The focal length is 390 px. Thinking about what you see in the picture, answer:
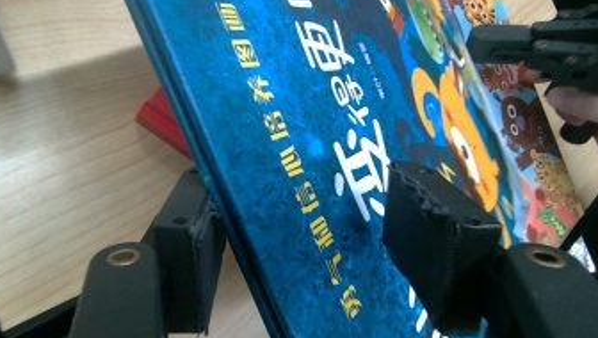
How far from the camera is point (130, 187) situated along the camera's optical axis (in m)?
0.18

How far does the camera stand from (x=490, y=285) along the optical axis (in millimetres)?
76

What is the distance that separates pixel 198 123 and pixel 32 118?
0.13m

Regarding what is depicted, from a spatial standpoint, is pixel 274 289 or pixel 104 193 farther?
pixel 104 193

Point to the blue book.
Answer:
(310, 105)

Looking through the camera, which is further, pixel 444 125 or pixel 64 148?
pixel 444 125

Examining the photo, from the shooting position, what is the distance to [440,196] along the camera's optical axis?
89mm

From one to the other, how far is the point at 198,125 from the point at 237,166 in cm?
1.3

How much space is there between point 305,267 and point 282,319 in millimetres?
14

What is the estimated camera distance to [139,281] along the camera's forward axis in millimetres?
61

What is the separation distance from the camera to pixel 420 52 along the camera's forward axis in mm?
244

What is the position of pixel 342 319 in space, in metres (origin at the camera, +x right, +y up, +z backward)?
(0.011, -0.038, -0.096)

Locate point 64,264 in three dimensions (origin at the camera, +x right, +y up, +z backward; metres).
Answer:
(-0.104, -0.042, -0.162)

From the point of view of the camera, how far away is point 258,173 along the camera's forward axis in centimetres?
9.2

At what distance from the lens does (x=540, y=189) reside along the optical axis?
34.1 centimetres

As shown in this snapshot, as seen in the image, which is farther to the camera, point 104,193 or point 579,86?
point 579,86

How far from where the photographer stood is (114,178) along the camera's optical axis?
180 millimetres

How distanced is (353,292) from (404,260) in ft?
0.05
